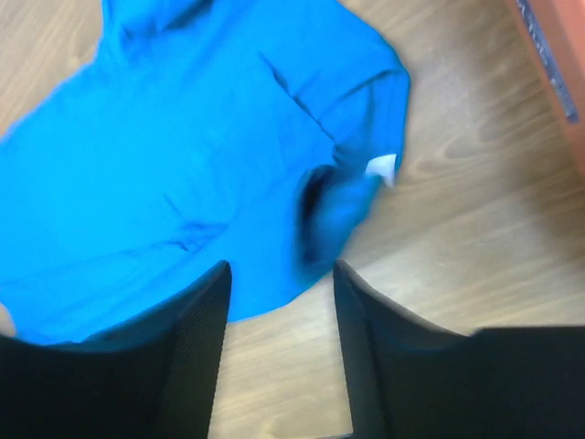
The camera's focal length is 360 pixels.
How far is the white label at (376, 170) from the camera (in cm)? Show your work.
True size ≈ 2.1 cm
Endpoints: (366, 170), (395, 170)
Size in pixels = 395 − 366 = 29 px
Depth = focal length × true size / size in pixels = 360 × 2.1 / 29 = 26.1 cm
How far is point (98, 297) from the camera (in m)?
0.442
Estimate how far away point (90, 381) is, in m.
0.050
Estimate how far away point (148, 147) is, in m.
0.362
